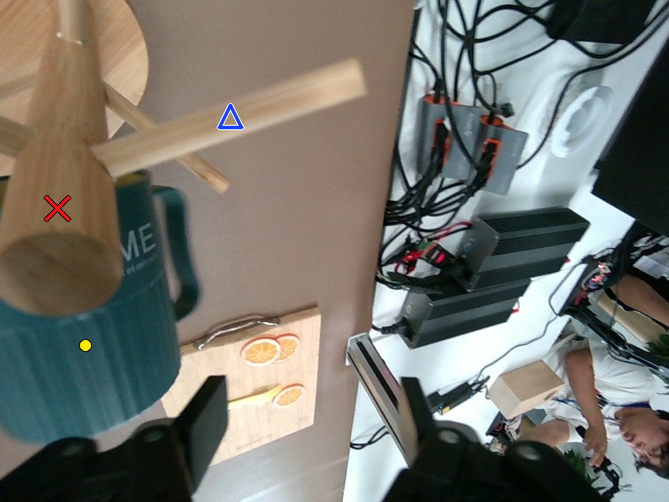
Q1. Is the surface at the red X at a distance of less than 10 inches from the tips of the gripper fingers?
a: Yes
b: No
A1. a: Yes

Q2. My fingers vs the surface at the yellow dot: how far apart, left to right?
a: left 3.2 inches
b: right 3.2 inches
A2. a: left 3.2 inches

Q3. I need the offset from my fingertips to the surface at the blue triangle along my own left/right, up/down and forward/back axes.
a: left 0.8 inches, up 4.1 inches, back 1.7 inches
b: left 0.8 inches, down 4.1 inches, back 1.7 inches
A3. a: left 0.8 inches, up 4.1 inches, back 1.7 inches

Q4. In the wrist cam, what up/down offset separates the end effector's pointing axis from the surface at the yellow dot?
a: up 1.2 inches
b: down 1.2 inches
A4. a: up 1.2 inches

